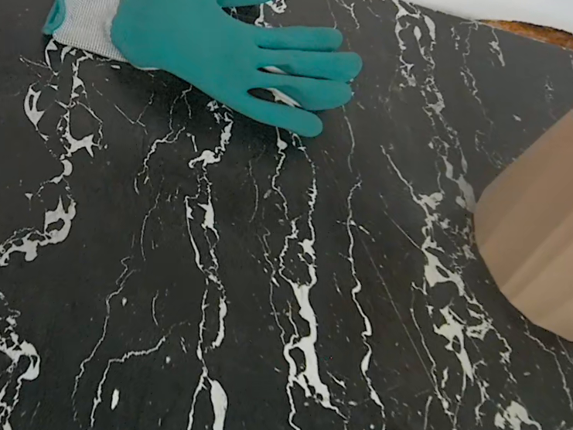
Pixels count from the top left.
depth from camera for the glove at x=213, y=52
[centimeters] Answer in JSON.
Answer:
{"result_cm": 34.5}
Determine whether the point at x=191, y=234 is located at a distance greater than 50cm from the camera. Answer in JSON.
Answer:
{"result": false}
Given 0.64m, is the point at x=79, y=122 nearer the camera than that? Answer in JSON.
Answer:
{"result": true}
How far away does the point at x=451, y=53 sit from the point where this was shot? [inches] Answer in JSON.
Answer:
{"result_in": 19.3}
